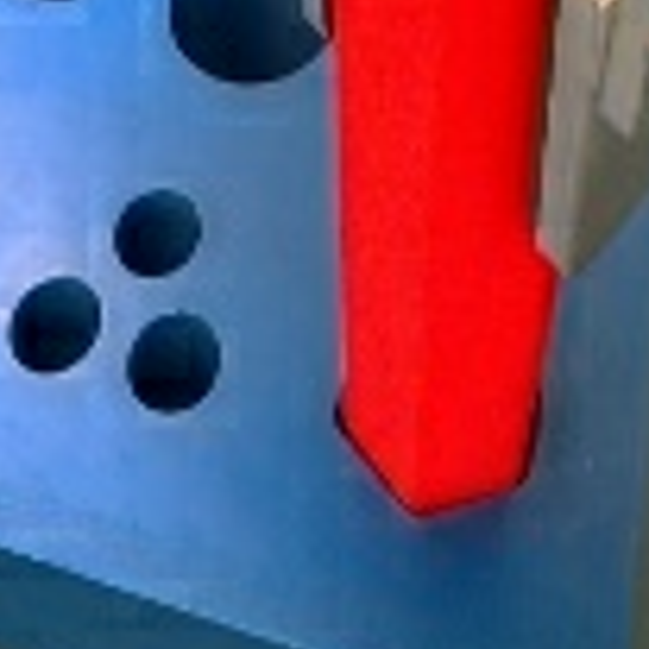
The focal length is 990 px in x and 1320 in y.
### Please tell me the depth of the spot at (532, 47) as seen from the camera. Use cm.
Roughly 12.4 centimetres.

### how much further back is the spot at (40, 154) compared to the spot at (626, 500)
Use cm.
Roughly 4.3 centimetres.

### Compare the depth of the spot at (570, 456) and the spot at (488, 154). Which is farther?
The spot at (570, 456).

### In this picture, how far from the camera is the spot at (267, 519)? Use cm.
Roughly 19.1 centimetres.

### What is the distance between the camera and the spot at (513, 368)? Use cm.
Roughly 16.7 centimetres.

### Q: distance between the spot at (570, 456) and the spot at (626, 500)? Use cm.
Roughly 1.3 centimetres.

